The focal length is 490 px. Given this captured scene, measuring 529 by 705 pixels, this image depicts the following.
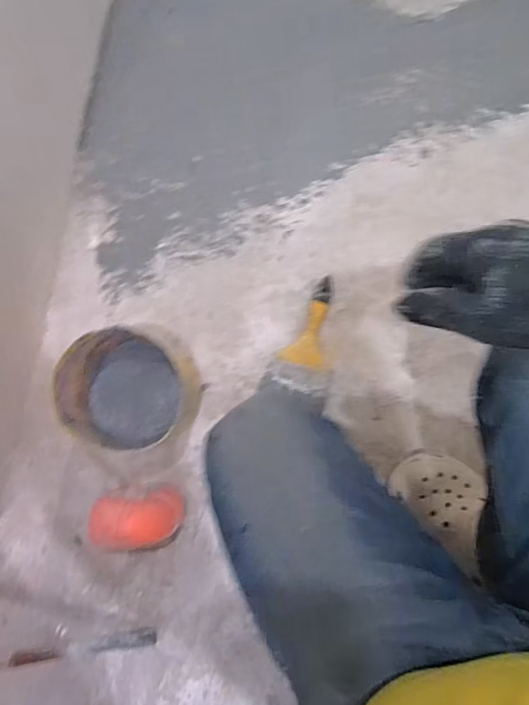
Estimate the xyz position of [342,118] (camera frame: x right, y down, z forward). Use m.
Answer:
(0.131, -0.395, 0.821)

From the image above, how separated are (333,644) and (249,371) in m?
0.436

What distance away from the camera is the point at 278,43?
2.727ft

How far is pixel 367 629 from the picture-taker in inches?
15.44

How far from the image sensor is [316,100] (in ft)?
2.697

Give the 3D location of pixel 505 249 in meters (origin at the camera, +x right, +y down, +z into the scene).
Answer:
(0.152, -0.065, 0.306)

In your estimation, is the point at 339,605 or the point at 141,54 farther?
the point at 141,54

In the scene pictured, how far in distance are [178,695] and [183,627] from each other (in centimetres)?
9.2

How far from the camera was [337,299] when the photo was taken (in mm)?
771

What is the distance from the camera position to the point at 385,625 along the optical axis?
0.391 metres

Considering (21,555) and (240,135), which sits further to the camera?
(240,135)

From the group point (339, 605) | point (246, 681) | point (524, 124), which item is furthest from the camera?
point (524, 124)

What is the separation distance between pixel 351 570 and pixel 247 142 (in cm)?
68.4

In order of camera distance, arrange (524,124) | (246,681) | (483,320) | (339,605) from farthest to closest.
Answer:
(524,124) → (246,681) → (339,605) → (483,320)

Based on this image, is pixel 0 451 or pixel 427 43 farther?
pixel 427 43

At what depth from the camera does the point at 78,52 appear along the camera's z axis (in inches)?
30.77

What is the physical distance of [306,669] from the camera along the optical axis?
0.412m

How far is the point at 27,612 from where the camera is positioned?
728 mm

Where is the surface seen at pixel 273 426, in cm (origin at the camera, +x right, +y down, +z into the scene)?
(0.9, 7.1, 46.9)

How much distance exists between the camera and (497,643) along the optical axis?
378 mm

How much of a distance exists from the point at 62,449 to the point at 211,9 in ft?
2.602

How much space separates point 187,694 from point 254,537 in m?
0.434

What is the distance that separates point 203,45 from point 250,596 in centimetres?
85.5
